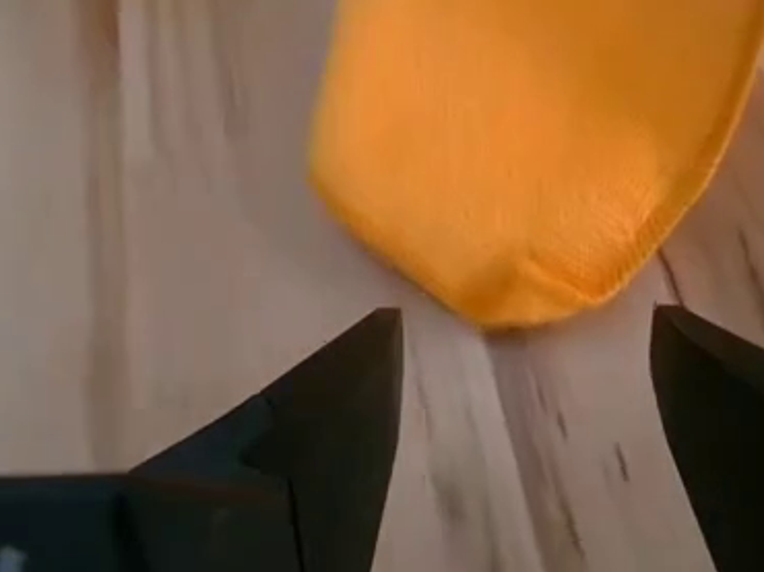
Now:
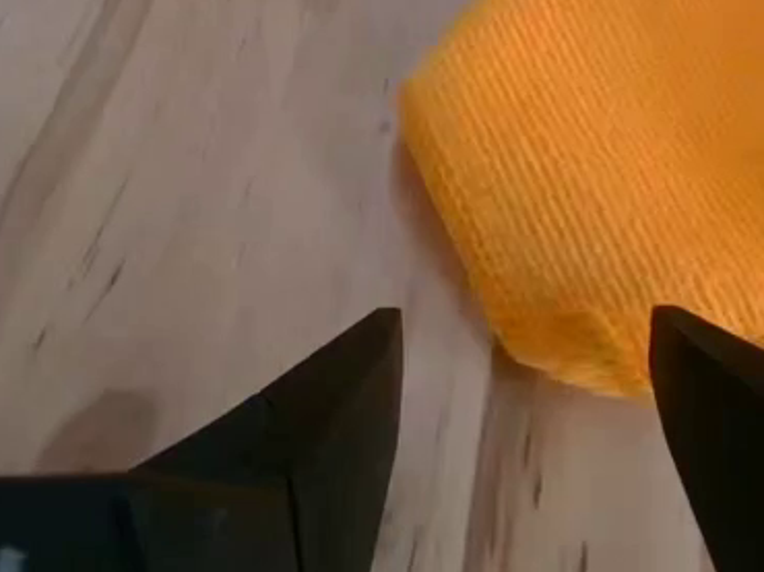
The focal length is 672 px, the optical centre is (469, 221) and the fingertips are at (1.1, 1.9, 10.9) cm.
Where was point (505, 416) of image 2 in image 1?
[514, 377]
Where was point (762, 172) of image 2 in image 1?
[602, 71]
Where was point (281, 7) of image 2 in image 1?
[213, 145]
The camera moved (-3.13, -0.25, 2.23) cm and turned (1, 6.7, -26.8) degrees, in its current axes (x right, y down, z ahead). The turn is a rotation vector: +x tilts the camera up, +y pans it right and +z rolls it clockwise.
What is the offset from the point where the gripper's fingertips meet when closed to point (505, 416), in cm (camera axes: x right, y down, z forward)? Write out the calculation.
Same point in image 1: (514, 377)
Lens distortion: small
Corrected for the turn = (514, 377) rotated by (-1, -6.7, 26.8) degrees = (360, 375)
Parallax in x = 360 − 505 = -145 px
Pixels from centre = 360 − 469 = -109 px
Depth = (focal length × move right − pixels from centre × move ahead) ÷ parallax = (672 × (-3.13) − (-109) × 2.23) ÷ (-145) = (-2103.36 − (-243.07)) ÷ (-145) = -1860.29 ÷ (-145) = 12.8 cm
Right of the camera = (x − centre x) × depth ÷ focal length = (505 − 469) × 12.8 ÷ 672 = 0.7 cm
Down from the camera = (y − centre y) × depth ÷ focal length = (416 − 221) × 12.8 ÷ 672 = 3.7 cm
Offset = (right, down, depth) − fingertips = (0.7, 3.7, 12.8) − (1.1, 1.9, 10.9) = (-0.4, 1.8, 1.9) cm
If I closed now, would that point be between the fingertips? no
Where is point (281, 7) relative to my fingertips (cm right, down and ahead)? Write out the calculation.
Same point in image 1: (213, 145)
Lens distortion: small
Corrected for the turn = (213, 145) rotated by (-1, -6.7, 26.8) degrees = (186, 22)
Parallax in x = 186 − 281 = -95 px
Pixels from centre = 186 − 469 = -283 px
Depth = (focal length × move right − pixels from centre × move ahead) ÷ parallax = (672 × (-3.13) − (-283) × 2.23) ÷ (-95) = (-2103.36 − (-631.09)) ÷ (-95) = -1472.27 ÷ (-95) = 15.5 cm
Right of the camera = (x − centre x) × depth ÷ focal length = (281 − 469) × 15.5 ÷ 672 = -4.3 cm
Down from the camera = (y − centre y) × depth ÷ focal length = (7 − 221) × 15.5 ÷ 672 = -4.9 cm
Offset = (right, down, depth) − fingertips = (-4.3, -4.9, 15.5) − (1.1, 1.9, 10.9) = (-5.4, -6.8, 4.6) cm
If I closed now, would that point be between the fingertips? no
